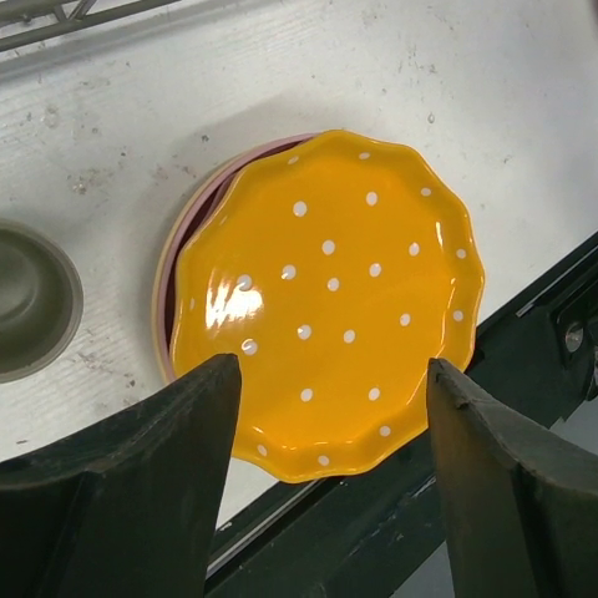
The orange-yellow dotted plate @ x=324, y=299: which way does the pink plate @ x=163, y=268 have to move to get there, right or left? right
Say the robot moves its gripper 2 inches forward in the direction it's pointing. Would the fingertips end up past where they'd be level with the pink plate @ x=163, y=268? True or false? false
Would going 10 inches forward leave the gripper's fingertips short of the orange-yellow dotted plate @ x=324, y=299? True or false? false
